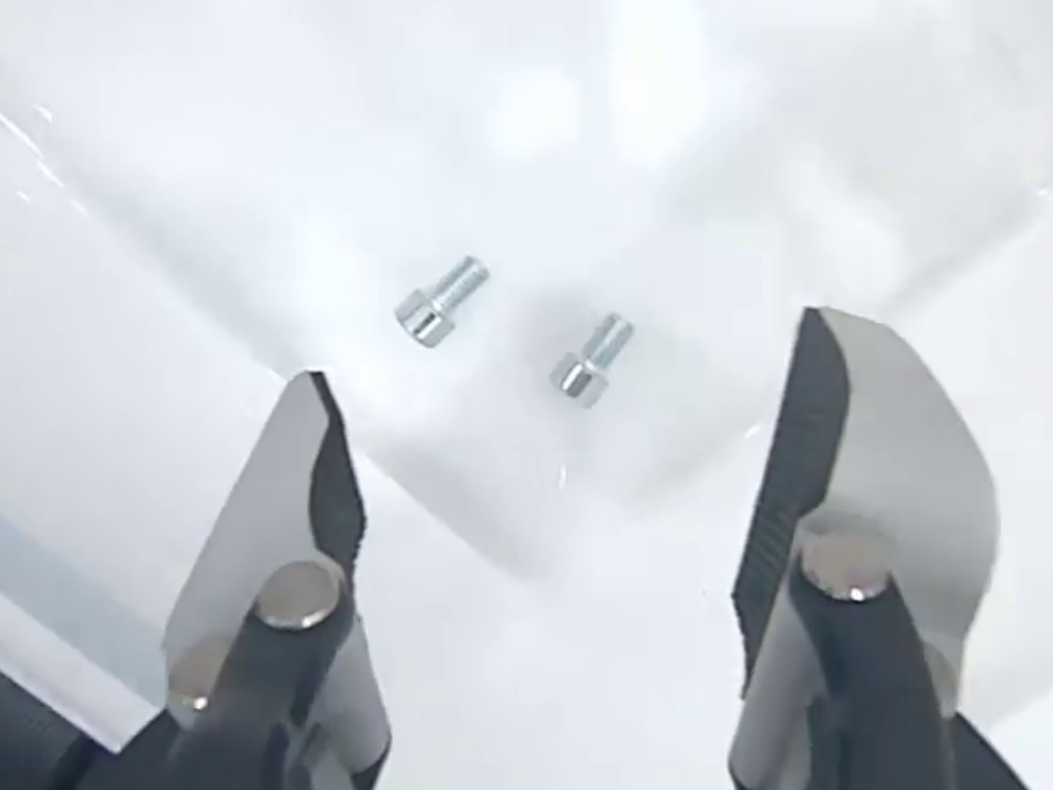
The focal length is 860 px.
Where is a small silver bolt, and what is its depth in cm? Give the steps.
Location: (427, 315)
Edge pixels: (409, 334), (480, 263)
Apparent span = sqrt((480 - 409)**2 + (334 - 263)**2) = 100 px
True span ~ 2.6 cm
Depth = focal length * true span / apparent span = 860 * 2.6 / 100 = 22.4 cm
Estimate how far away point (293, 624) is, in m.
0.083
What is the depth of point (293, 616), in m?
0.084
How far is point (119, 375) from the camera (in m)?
0.218
